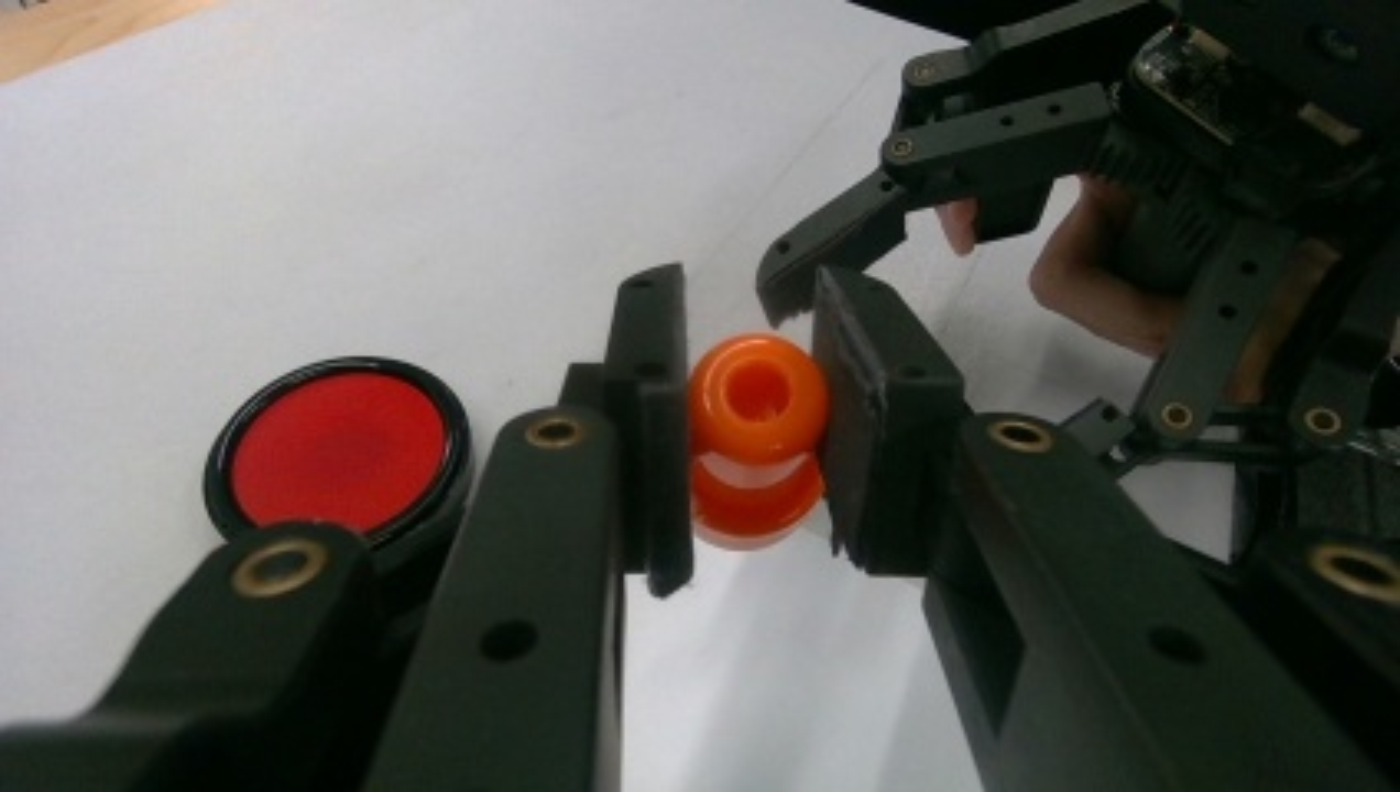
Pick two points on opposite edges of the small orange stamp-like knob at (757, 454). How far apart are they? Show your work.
Physical size ≈ 3.3 cm
Endpoints: (757, 334), (757, 546)
Apparent size = 546 - 334 = 212 px
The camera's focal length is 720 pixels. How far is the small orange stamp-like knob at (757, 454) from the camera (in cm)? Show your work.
Depth = focal length · physical size / apparent size = 720 · 3.3 / 212 = 11.2 cm
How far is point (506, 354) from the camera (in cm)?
24.0
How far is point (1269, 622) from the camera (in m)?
0.063
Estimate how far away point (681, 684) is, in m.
0.181
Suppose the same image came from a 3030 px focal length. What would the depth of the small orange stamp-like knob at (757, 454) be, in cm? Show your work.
Depth = focal length · physical size / apparent size = 3030 · 3.3 / 212 = 47.2 cm
